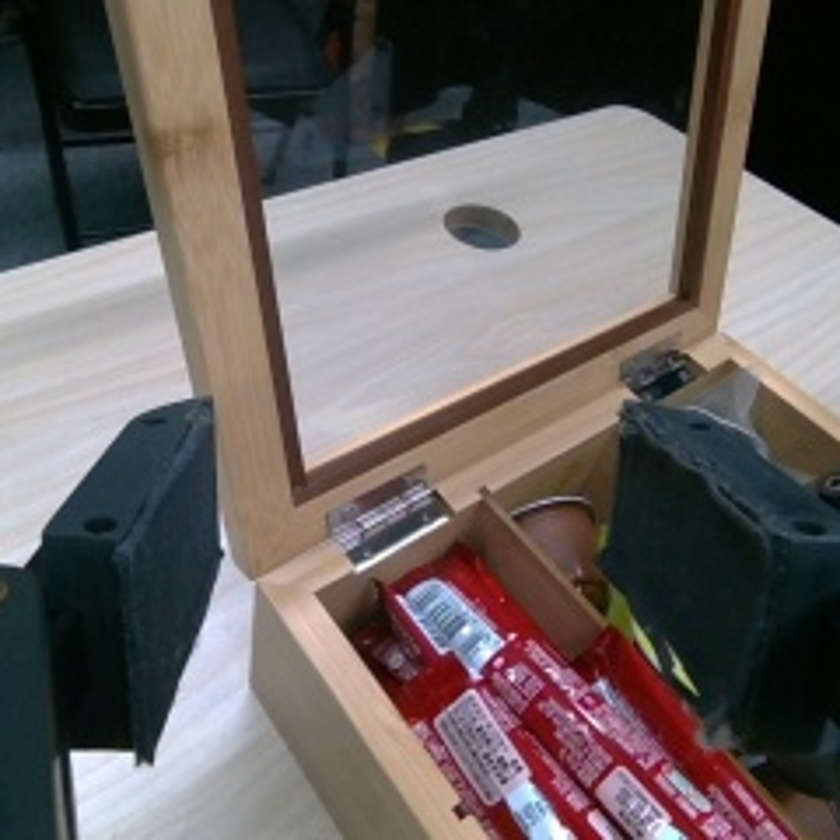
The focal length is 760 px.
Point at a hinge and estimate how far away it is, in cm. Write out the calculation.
Position in the image: (400, 509)
Endpoints: (375, 492), (402, 545)
Apparent size = sqrt((402 - 375)**2 + (545 - 492)**2) = 59 px
True size ~ 1.8 cm
Distance from the camera = focal length * true size / apparent size = 760 * 1.8 / 59 = 23.2 cm
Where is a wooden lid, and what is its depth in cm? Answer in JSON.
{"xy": [568, 183], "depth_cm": 24.7}
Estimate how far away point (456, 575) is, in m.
0.244
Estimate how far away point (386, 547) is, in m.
0.231
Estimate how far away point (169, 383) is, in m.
0.363
